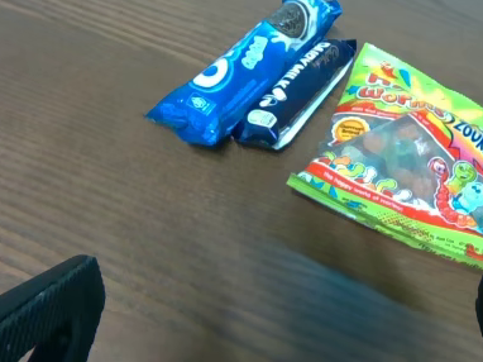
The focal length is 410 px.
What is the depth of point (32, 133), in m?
0.254
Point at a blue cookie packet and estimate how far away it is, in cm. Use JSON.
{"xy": [204, 108], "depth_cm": 24.7}
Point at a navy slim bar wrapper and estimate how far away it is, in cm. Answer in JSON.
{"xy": [272, 123], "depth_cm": 26.4}
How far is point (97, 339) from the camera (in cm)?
18.9
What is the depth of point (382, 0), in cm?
44.9
